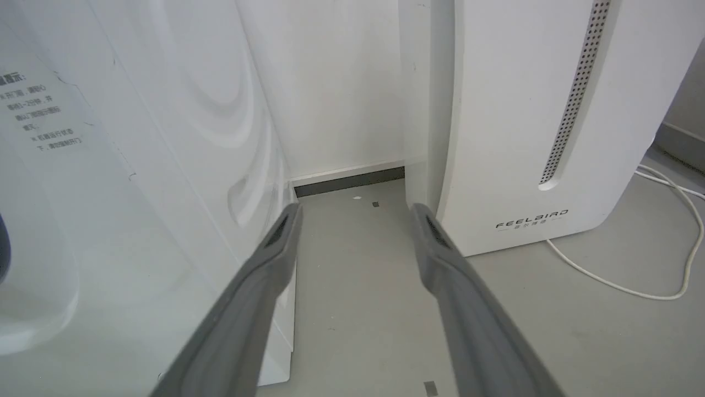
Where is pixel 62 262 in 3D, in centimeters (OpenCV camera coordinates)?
(-27.5, 6.2, 24.7)

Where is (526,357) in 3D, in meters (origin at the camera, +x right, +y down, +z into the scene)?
(0.038, 0.034, 0.057)

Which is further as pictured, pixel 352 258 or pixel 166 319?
pixel 352 258

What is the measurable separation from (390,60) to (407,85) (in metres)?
0.20

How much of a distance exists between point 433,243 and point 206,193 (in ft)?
0.84

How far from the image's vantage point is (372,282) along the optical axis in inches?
22.72

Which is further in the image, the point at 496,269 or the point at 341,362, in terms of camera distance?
the point at 496,269

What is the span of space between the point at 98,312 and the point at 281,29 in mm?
575

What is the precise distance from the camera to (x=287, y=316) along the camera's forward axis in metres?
0.47

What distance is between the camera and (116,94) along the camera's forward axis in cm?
17.6

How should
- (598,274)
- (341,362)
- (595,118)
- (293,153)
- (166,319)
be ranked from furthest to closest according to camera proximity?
(293,153), (598,274), (341,362), (595,118), (166,319)

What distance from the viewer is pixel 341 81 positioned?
64.7cm

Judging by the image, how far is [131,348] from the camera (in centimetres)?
31.4

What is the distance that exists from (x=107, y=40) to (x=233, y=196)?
0.658ft

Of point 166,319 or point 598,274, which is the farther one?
point 598,274

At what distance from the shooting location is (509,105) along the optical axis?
35.3cm

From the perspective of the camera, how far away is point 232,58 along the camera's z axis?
0.44 metres

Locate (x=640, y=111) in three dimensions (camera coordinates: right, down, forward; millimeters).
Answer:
(445, -133, 391)

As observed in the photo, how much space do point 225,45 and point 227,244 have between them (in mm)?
323

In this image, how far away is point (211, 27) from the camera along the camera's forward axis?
370 millimetres

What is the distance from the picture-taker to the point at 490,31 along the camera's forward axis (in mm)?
298

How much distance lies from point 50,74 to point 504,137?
0.46 m

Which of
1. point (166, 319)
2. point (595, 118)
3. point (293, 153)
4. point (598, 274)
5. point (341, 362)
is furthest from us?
point (293, 153)
